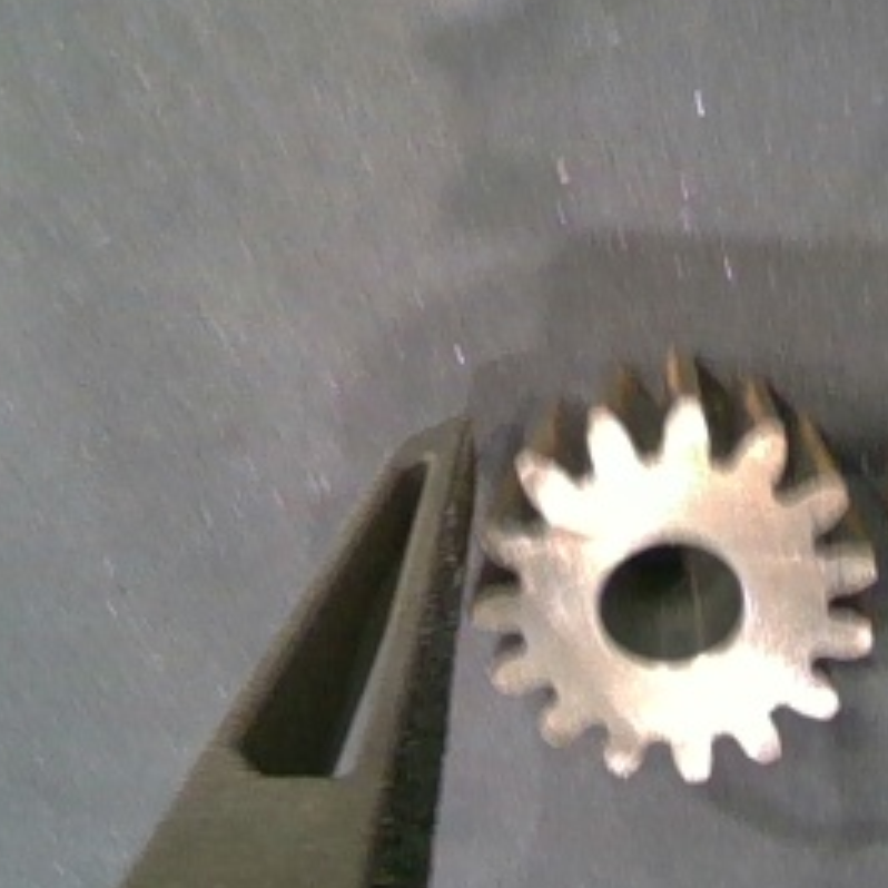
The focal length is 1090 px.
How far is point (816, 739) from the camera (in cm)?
14.6
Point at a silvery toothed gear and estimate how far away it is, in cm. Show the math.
Pixel: (689, 522)
Edge pixels: (495, 682), (842, 482)
Size in the image = sqrt((842 - 495)**2 + (682 - 482)**2) = 401 px
True size ~ 4.1 cm
Distance = focal length * true size / size in the image = 1090 * 4.1 / 401 = 11.1 cm
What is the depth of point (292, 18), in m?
0.12
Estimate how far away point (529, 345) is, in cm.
12.8
